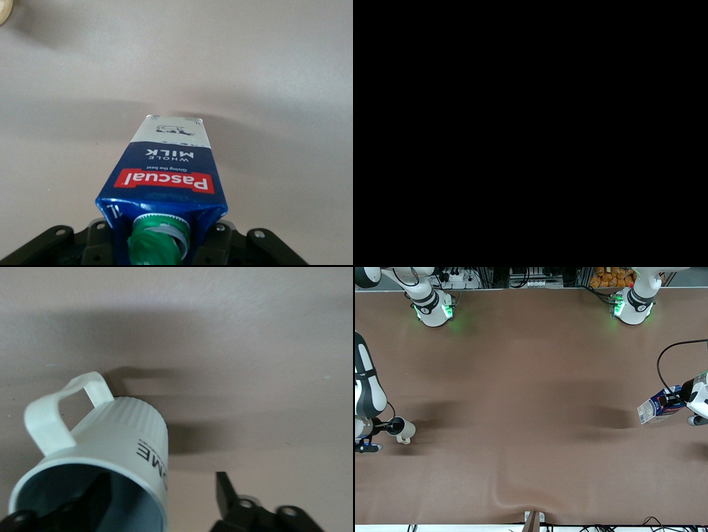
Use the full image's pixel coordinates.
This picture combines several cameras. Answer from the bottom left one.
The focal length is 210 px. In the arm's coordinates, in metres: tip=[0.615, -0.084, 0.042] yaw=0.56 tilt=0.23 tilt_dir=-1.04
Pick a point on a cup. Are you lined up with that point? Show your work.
Cup: pixel (127, 432)
Going straight down, the gripper lands at: (163, 478)
Offset right in the picture ≈ -0.020 m
Offset up in the picture ≈ 0.048 m
Picture right, in the arm's axes = (cos(yaw), sin(yaw)) = (cos(0.56), sin(0.56)) = (0.847, 0.531)
Picture up, in the arm's axes = (-sin(yaw), cos(yaw)) = (-0.531, 0.847)
Move = offset right · picture right + offset up · picture up = -0.020 · (0.847, 0.531) + 0.048 · (-0.531, 0.847) = (-0.042, 0.030) m
Goal = tip + move = (0.615, -0.084) + (-0.042, 0.030) = (0.573, -0.054) m
Distance to move = √((-0.042)² + 0.030²) = 0.052 m
Lined up (within 0.02 m)? 0.052 ≥ 0.02, so no
